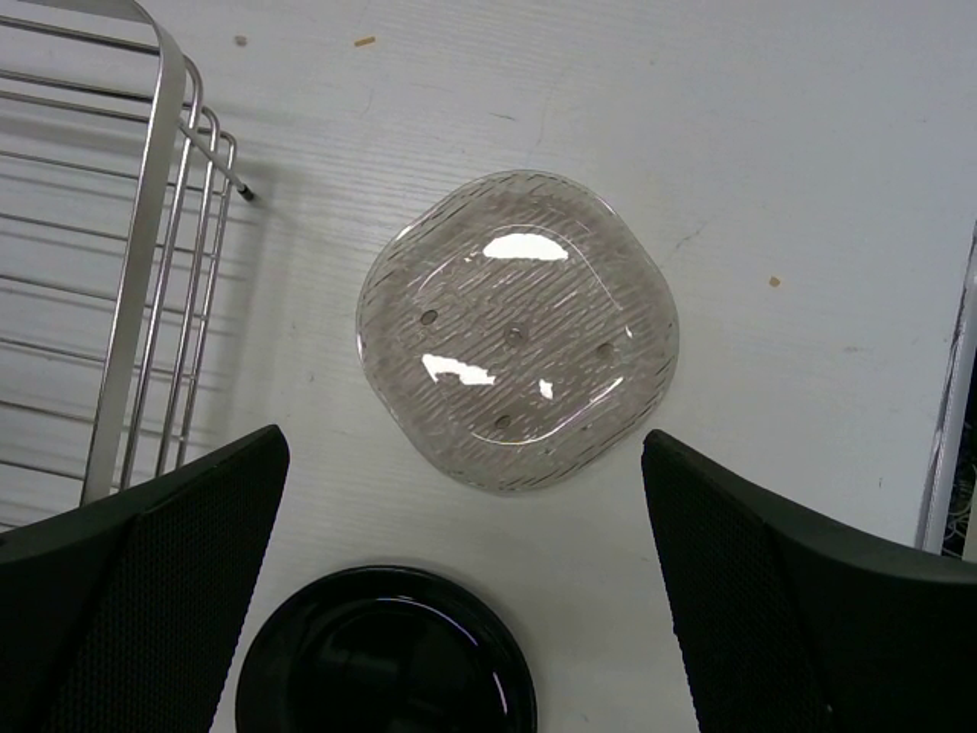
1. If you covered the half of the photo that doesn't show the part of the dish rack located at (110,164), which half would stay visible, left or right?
left
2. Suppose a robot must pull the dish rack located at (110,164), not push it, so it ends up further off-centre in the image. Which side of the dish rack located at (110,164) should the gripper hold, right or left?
left
